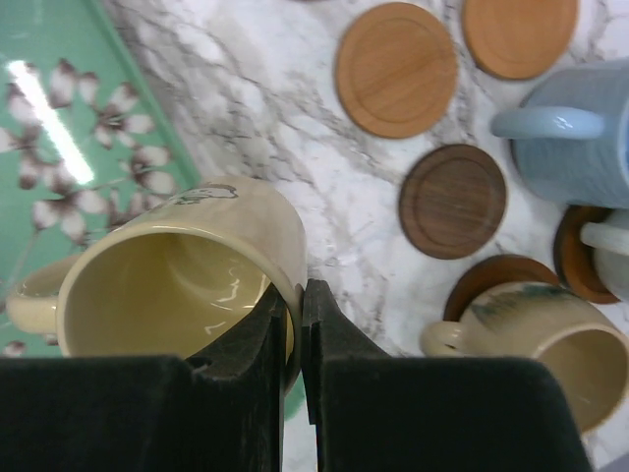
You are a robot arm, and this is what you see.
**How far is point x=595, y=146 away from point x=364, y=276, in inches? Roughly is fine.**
Approximately 7 in

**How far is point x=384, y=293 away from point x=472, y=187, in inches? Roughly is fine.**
Approximately 4 in

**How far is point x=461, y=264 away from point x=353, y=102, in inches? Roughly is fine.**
Approximately 6 in

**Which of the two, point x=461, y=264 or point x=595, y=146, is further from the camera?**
Point x=461, y=264

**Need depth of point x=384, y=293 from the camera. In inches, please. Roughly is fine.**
Approximately 12 in

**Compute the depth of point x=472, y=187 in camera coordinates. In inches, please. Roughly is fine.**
Approximately 12 in

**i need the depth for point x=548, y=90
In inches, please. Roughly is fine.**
Approximately 11 in

